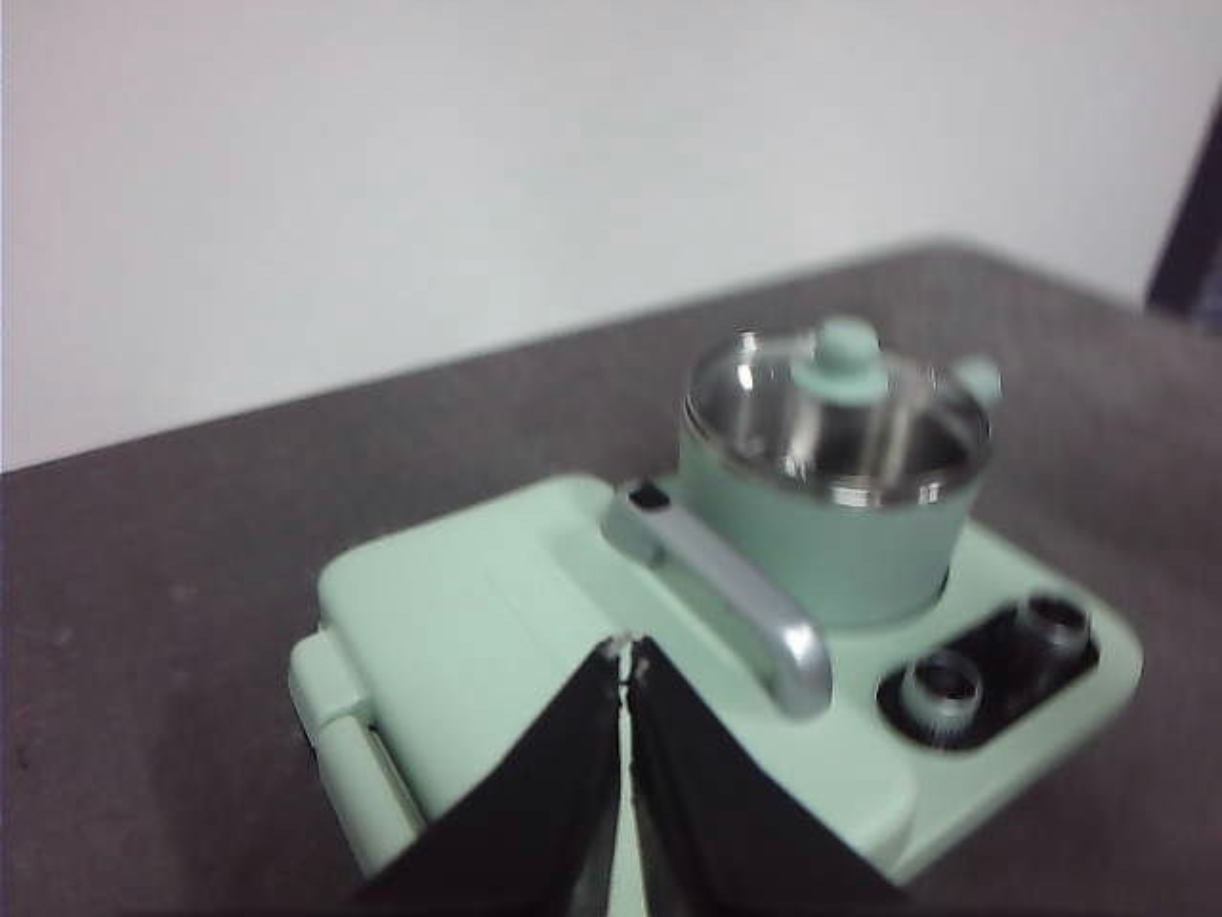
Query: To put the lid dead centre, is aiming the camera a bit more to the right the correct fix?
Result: yes
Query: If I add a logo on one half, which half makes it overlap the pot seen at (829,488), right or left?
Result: right
